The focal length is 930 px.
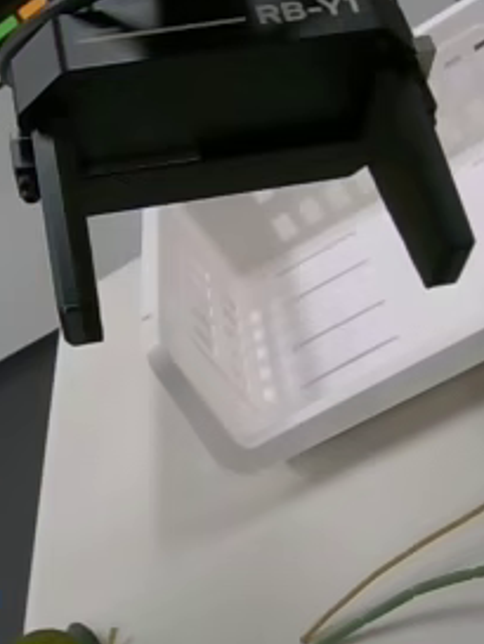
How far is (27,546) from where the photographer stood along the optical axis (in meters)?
2.006

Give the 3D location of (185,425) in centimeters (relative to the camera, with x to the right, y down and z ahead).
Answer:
(-4.3, 7.8, 69.8)

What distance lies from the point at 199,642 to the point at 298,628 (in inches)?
2.56

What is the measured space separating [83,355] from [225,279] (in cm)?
18.5

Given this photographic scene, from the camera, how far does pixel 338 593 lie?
1.647ft

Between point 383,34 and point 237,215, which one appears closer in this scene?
point 383,34

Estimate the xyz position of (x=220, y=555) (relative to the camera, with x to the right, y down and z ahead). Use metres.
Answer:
(-0.014, 0.145, 0.573)

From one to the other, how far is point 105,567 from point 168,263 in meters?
0.217

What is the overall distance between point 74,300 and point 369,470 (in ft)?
1.183

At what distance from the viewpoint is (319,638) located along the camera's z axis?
1.593 feet

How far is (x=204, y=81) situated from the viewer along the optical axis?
0.844 ft

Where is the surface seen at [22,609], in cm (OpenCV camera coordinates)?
(-44.8, 58.7, 185.7)

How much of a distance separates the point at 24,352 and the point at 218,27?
8.430ft

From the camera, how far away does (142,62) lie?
246 millimetres

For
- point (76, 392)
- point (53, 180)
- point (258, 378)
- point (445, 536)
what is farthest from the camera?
point (76, 392)

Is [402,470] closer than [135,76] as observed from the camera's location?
No

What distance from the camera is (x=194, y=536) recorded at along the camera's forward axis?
1.965ft

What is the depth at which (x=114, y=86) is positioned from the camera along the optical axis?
0.822ft

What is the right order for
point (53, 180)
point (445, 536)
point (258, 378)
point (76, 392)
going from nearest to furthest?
point (53, 180), point (445, 536), point (258, 378), point (76, 392)

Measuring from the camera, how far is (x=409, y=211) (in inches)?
10.45

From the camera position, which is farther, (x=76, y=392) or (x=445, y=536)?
(x=76, y=392)

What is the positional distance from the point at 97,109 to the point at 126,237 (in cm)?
222.0

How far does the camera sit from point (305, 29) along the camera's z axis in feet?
0.832
